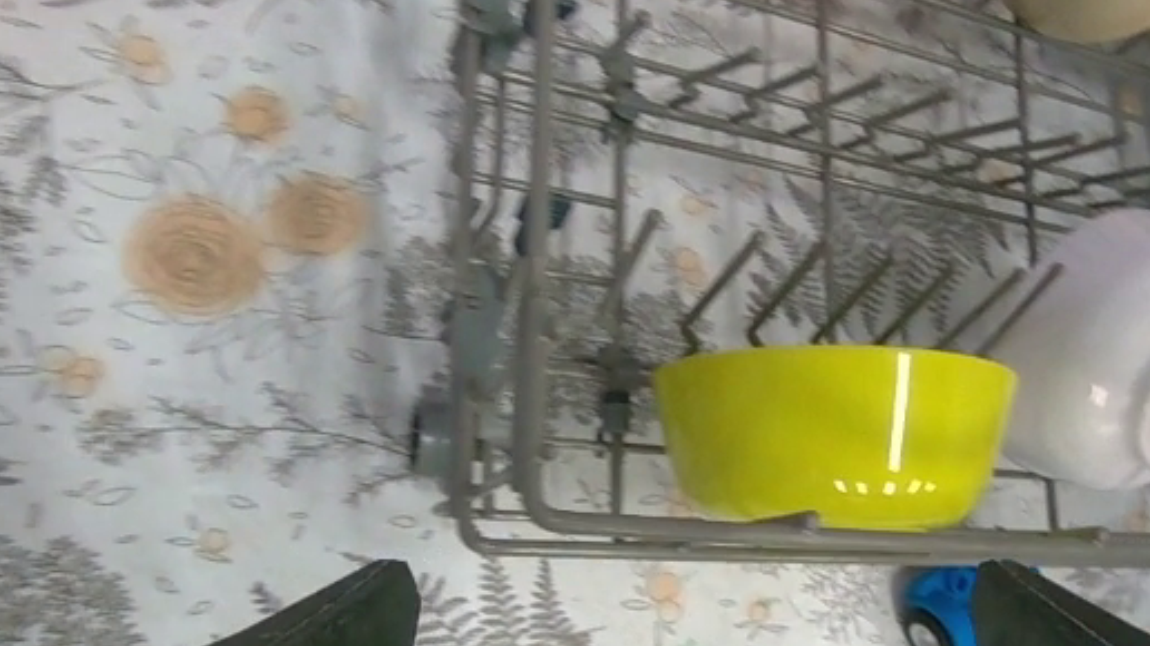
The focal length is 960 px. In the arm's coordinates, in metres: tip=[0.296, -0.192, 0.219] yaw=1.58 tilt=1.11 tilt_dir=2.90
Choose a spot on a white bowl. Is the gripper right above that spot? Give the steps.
White bowl: pixel (1131, 348)
Where the gripper would land: (438, 595)
Gap right in the picture ≈ 0.204 m
Gap up in the picture ≈ 0.083 m
Picture right, in the arm's axes = (cos(yaw), sin(yaw)) = (cos(1.58), sin(1.58)) = (-0.009, 1.000)
Picture up, in the arm's axes = (-sin(yaw), cos(yaw)) = (-1.000, -0.009)
Move = gap right × picture right + gap up × picture up = 0.204 × (-0.009, 1.000) + 0.083 × (-1.000, -0.009) = (-0.085, 0.203) m
New position = tip + move = (0.296, -0.192) + (-0.085, 0.203) = (0.211, 0.011) m
Length of the move = √((-0.085)² + 0.203²) = 0.220 m
Lined up (within 0.02 m)? 0.220 ≥ 0.02, so no
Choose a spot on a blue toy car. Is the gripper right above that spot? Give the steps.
Blue toy car: pixel (934, 593)
Where the gripper would land: (438, 595)
Gap right in the picture ≈ 0.198 m
Gap up in the picture ≈ 0.003 m
Picture right, in the arm's axes = (cos(yaw), sin(yaw)) = (cos(1.58), sin(1.58)) = (-0.009, 1.000)
Picture up, in the arm's axes = (-sin(yaw), cos(yaw)) = (-1.000, -0.009)
Move = gap right × picture right + gap up × picture up = 0.198 × (-0.009, 1.000) + 0.003 × (-1.000, -0.009) = (-0.005, 0.198) m
New position = tip + move = (0.296, -0.192) + (-0.005, 0.198) = (0.291, 0.006) m
Length of the move = √((-0.005)² + 0.198²) = 0.198 m
Lined up (within 0.02 m)? 0.198 ≥ 0.02, so no
